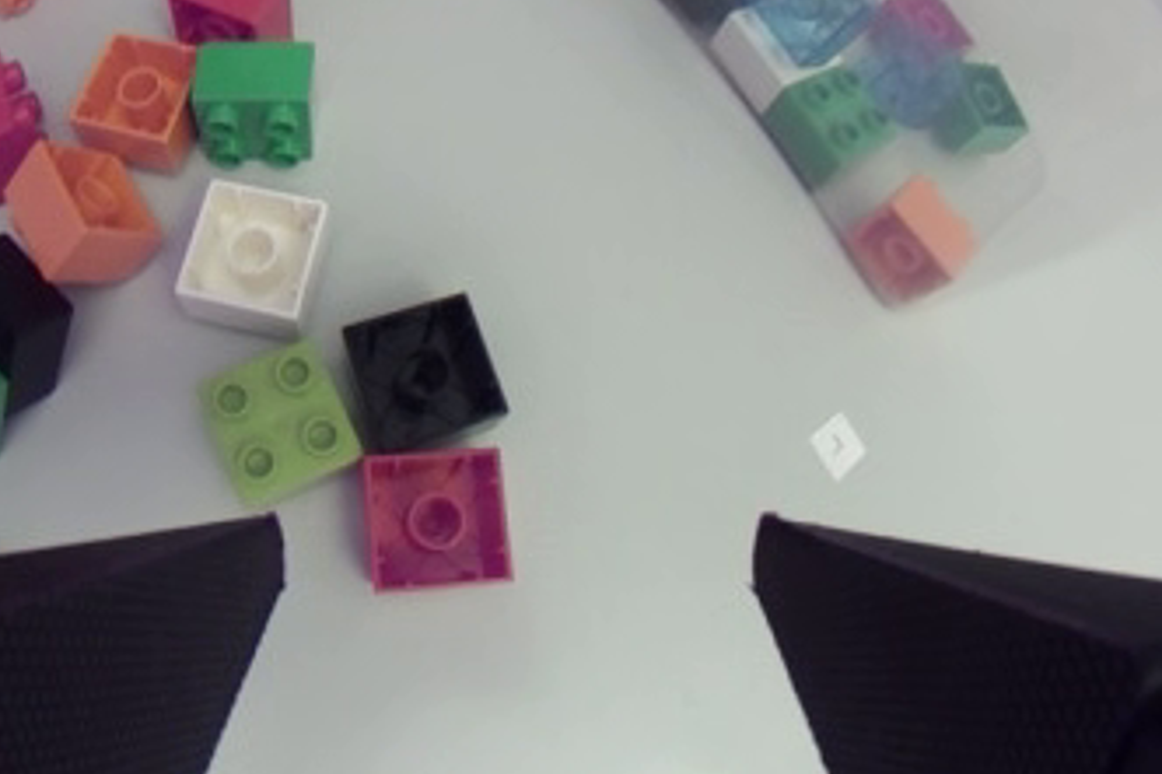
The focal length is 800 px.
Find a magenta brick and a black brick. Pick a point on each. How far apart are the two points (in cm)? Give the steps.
Magenta brick: at (432, 513), depth ≈ 18.5 cm
Black brick: at (411, 369), depth ≈ 19.2 cm
Offset across the image ≈ 3.4 cm
Depth offset = 19.2 - 18.5 = 0.7 cm
Straight-line distance = sqrt(offset across the image^2 + depth offset^2) = sqrt(3.4^2 + 0.7^2) = 3.5 cm
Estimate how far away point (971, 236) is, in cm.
19.5
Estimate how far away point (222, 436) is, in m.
0.173
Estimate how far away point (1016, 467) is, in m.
0.241
